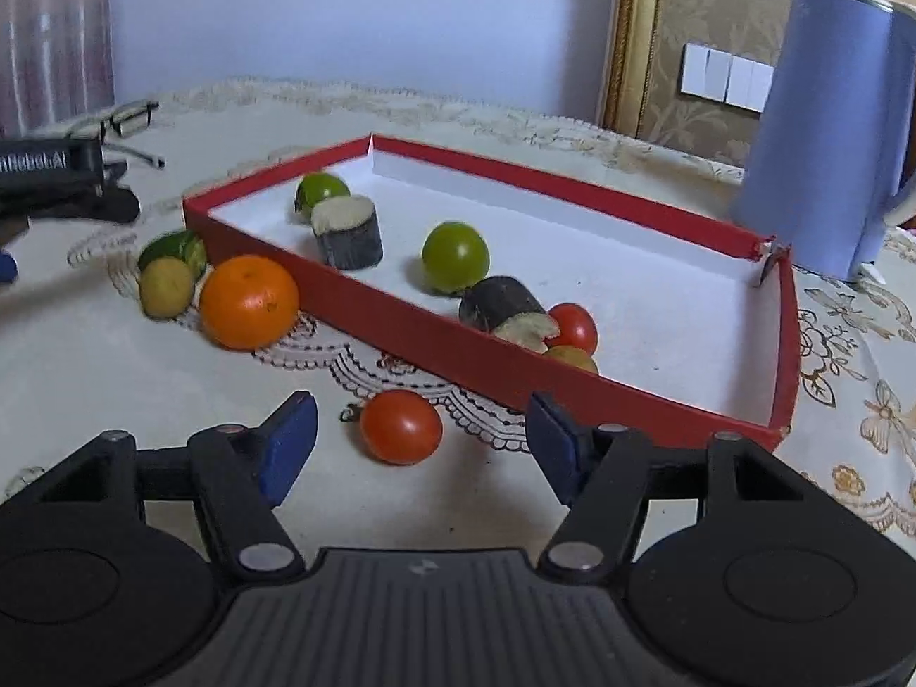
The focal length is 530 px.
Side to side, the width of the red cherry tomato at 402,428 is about 2.6 centimetres.
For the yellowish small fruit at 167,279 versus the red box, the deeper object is the red box.
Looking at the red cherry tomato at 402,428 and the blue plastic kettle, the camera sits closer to the red cherry tomato.
